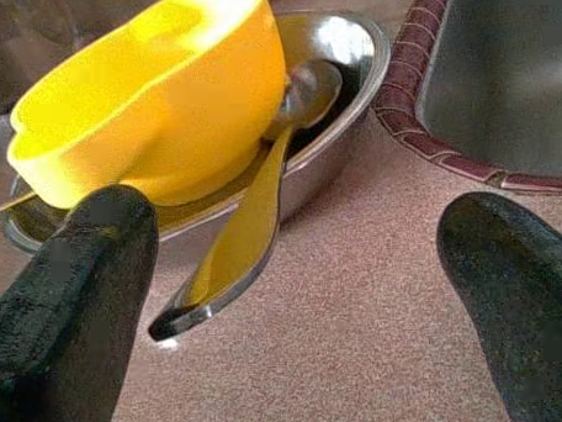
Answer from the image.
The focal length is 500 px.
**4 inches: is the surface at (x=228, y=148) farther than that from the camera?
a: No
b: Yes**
b: Yes

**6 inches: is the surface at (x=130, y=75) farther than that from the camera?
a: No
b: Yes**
b: Yes

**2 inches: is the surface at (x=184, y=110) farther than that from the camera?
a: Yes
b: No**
a: Yes

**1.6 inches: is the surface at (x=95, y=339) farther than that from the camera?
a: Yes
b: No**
a: Yes

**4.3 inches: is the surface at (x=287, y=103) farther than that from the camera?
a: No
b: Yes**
b: Yes

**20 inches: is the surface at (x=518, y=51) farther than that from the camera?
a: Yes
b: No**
b: No

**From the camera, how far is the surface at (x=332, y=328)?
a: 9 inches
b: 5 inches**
b: 5 inches

